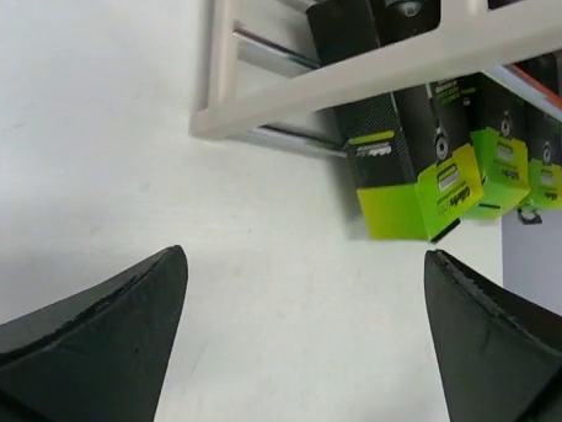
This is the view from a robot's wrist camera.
[request] Is the lime-ended pack at (412,159) still farther away than 40 cm along the line the tool tip is pointing? Write 1 for yes and 0 for no.
[reply] 0
[request] Need to know: does aligning with the lime-ended pack at (412,159) require a leftward move of the jaws? Write 1 for yes and 0 for no.
[reply] 0
